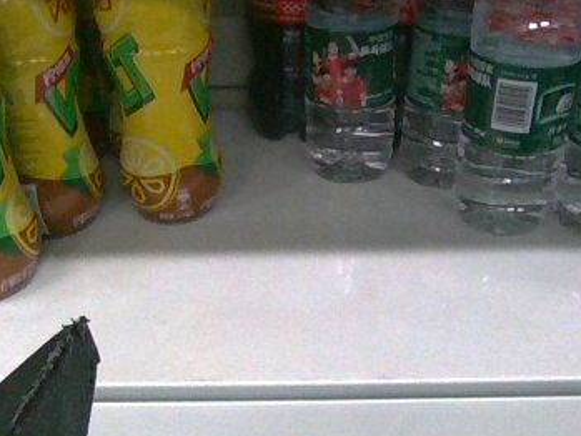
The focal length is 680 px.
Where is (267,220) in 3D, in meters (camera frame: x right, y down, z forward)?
(-0.015, 0.002, 0.448)

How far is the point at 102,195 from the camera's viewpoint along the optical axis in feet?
1.467

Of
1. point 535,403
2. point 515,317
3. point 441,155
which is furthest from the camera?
point 441,155

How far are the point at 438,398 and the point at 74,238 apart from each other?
0.808 ft

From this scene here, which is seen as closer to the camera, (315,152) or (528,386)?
(528,386)

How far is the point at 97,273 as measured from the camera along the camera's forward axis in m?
0.400

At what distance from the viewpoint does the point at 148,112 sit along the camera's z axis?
39.6 cm

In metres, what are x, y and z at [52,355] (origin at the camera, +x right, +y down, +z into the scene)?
(-0.031, 0.018, 0.089)

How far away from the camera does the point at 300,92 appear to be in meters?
0.514

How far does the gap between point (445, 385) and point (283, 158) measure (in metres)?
0.250

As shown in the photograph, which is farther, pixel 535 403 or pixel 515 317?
pixel 515 317

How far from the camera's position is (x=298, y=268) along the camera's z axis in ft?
1.320

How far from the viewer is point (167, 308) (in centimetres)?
37.3

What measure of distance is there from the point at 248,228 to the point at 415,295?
12.1cm

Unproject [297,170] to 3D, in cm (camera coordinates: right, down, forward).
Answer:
(0.5, -3.6, 50.8)

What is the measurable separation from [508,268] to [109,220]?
0.257m

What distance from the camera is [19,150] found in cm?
39.0

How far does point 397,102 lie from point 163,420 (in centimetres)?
28.1

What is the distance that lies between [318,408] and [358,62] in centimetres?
22.7

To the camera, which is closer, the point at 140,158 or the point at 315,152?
the point at 140,158

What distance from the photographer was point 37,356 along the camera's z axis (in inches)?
3.53

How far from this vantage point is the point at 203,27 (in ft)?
1.264

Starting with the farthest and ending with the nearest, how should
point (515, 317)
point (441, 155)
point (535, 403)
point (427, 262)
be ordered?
point (441, 155) > point (427, 262) > point (515, 317) > point (535, 403)
